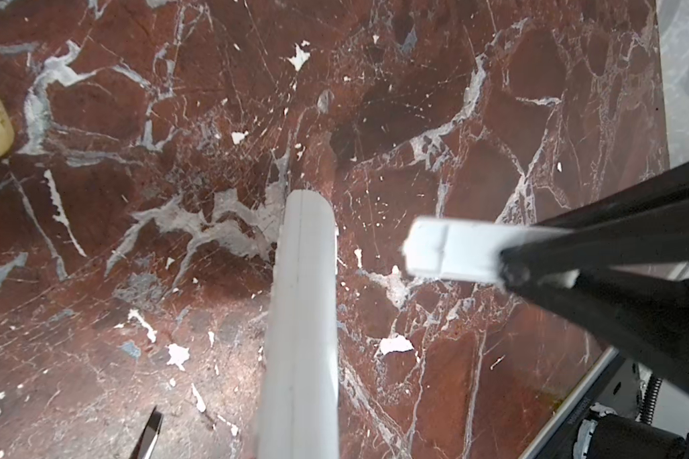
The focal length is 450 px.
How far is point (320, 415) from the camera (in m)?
0.096
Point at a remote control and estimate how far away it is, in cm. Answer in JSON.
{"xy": [296, 427], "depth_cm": 9.2}
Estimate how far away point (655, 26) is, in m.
0.420
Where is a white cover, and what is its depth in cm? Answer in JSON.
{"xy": [448, 249], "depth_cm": 18.7}
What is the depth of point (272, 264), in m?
0.220
